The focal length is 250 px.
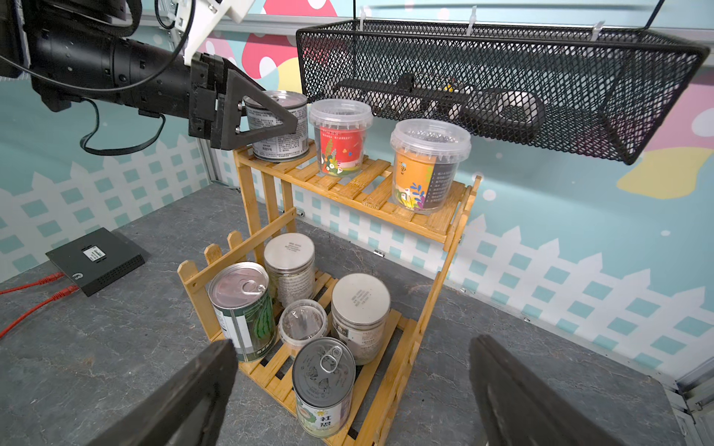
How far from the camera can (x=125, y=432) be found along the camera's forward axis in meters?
0.057

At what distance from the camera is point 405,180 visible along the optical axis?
0.761 ft

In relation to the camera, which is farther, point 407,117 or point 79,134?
point 79,134

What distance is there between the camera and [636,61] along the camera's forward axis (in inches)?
8.04

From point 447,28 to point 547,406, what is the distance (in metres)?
0.423

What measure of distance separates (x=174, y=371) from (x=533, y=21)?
2.277 feet

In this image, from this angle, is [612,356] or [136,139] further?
[136,139]

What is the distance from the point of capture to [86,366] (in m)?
0.377

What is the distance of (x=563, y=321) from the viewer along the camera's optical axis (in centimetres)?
49.4

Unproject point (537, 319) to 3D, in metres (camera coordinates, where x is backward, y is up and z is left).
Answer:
(-0.518, -0.200, -0.385)

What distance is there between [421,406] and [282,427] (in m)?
0.197

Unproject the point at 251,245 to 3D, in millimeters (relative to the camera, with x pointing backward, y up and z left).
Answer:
(-405, -45, 162)

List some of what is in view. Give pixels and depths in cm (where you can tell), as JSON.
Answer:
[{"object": "red-labelled clear jar", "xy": [340, 139]}, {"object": "black box", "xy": [94, 259], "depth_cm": 50.6}, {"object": "silver tin can", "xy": [286, 149], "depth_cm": 30.7}, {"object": "bamboo shelf", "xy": [347, 185], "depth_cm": 28.1}, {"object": "small clear jar", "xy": [303, 320]}]

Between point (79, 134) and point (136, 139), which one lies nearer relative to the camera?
point (79, 134)

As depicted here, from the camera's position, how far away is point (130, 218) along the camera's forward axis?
2.262ft

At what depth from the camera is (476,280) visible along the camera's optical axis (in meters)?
0.553

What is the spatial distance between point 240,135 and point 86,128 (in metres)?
0.586

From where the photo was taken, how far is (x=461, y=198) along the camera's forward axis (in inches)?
10.90
